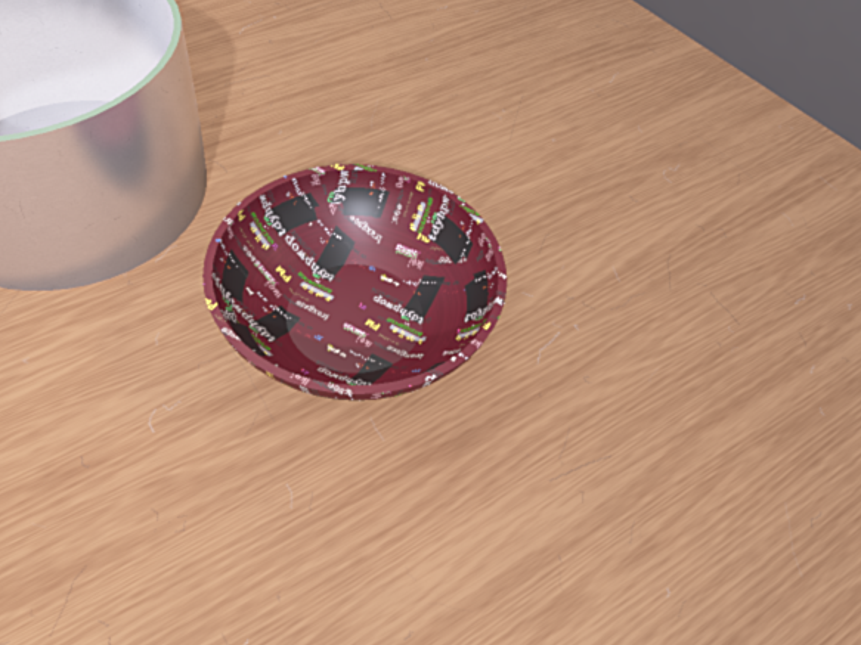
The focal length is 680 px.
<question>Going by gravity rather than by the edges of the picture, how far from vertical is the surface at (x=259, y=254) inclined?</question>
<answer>42 degrees</answer>
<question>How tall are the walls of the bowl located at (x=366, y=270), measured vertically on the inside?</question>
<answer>40 mm</answer>
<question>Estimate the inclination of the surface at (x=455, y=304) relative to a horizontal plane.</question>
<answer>44 degrees</answer>
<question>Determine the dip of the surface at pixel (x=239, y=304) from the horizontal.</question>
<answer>50 degrees</answer>
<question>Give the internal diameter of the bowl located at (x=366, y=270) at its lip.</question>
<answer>138 mm</answer>
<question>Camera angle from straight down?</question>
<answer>38 degrees</answer>
